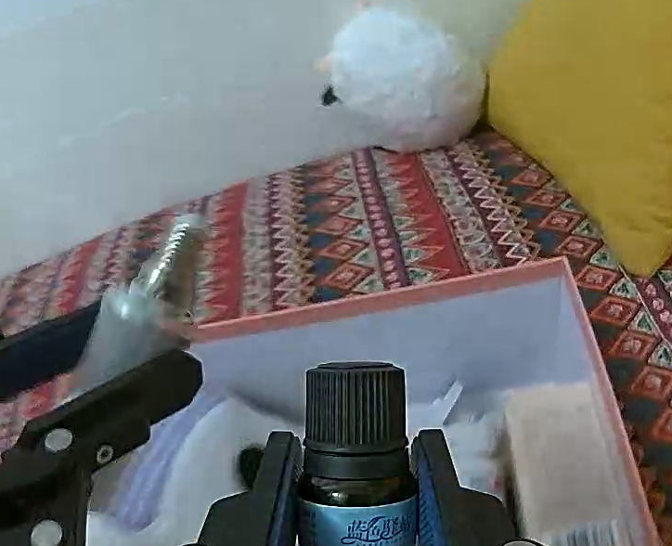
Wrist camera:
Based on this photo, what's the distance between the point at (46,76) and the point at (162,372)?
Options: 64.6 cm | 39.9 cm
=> 64.6 cm
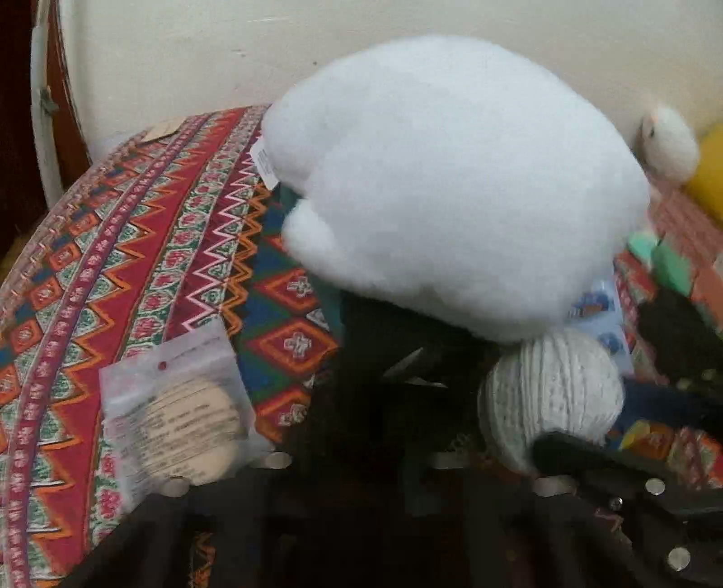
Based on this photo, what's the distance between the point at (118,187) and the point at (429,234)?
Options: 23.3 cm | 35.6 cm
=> 35.6 cm
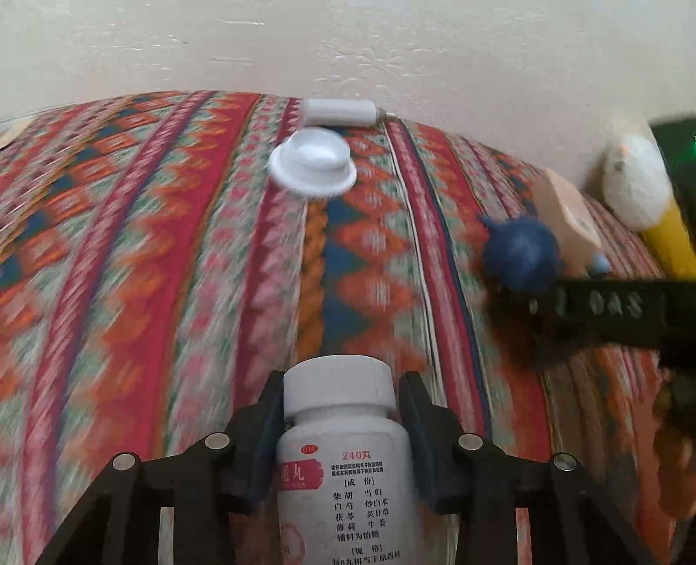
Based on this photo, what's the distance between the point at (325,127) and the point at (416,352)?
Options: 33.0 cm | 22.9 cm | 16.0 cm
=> 22.9 cm
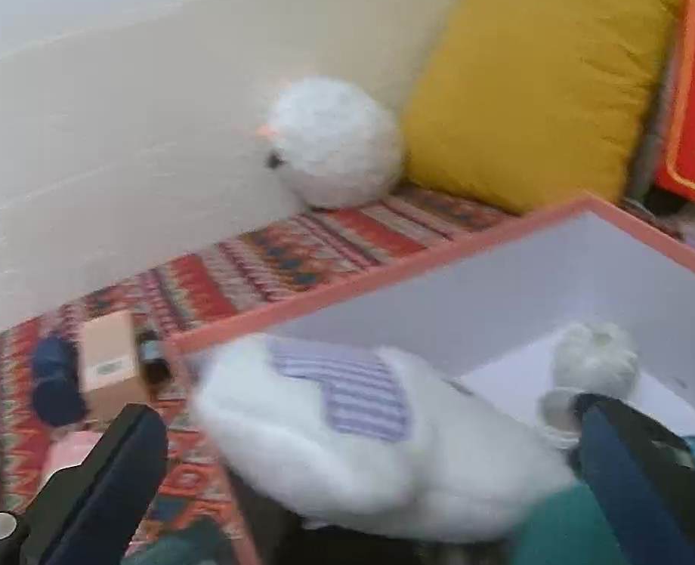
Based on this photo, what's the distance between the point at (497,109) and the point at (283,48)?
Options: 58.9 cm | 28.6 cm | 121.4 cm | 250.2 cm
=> 28.6 cm
